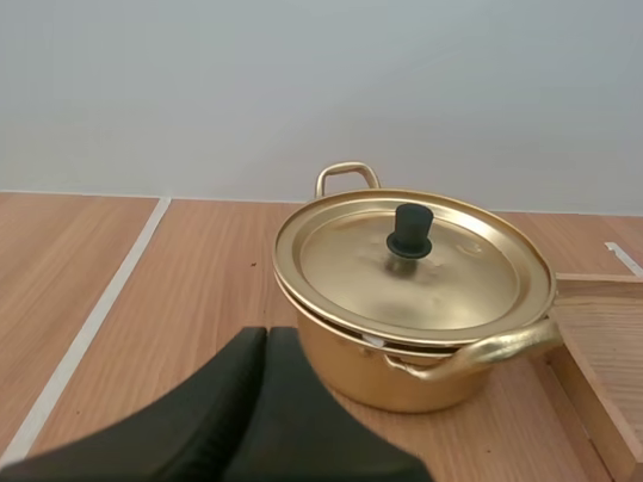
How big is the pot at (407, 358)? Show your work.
Real size ≈ 15.5 cm
Edges: (273, 250), (538, 350)
Size in the image = √((538 - 273)² + (350 - 250)²) = 283 px
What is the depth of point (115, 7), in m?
0.399
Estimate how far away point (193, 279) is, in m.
0.376
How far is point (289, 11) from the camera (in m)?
0.401
